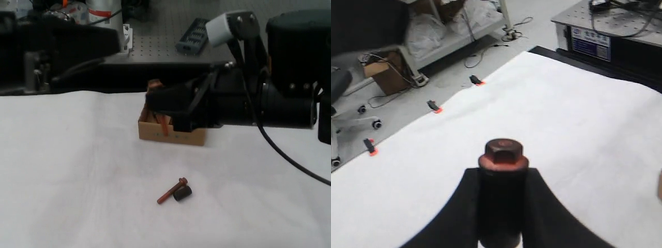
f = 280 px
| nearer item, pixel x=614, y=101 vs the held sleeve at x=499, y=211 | the held sleeve at x=499, y=211 |
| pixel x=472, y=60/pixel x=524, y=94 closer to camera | pixel x=524, y=94 |
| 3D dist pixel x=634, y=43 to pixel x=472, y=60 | 71.3 inches |
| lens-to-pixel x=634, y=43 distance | 21.3 inches |
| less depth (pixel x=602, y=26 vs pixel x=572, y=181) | pixel x=572, y=181 |
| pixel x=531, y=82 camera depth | 24.2 inches |
